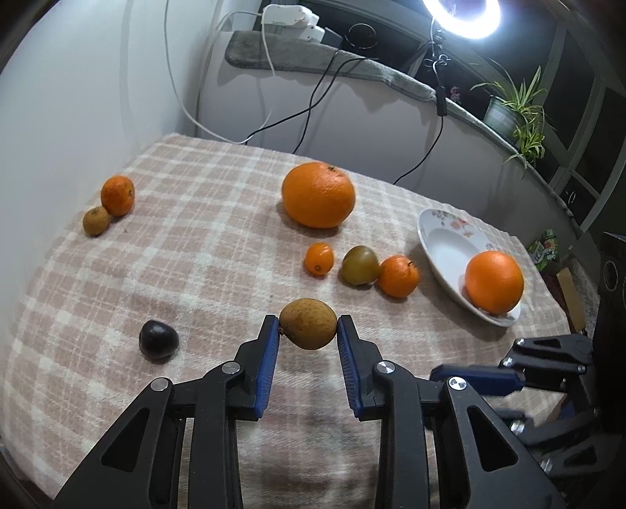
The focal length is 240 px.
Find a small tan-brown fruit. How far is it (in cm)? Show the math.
Location: (308, 322)
Edges: (280, 323), (336, 323)
Apparent size = 336 - 280 = 56 px
Real size ~ 2.8 cm
Distance = focal length * real size / apparent size = 240 * 2.8 / 56 = 12.0 cm
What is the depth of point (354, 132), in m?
0.46
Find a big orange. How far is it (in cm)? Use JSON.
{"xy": [318, 194], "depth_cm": 20.8}
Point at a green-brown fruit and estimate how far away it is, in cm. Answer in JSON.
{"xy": [359, 265], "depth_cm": 19.2}
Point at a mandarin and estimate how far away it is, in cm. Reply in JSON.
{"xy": [397, 276], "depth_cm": 19.0}
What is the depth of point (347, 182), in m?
0.22
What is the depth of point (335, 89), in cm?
39.4
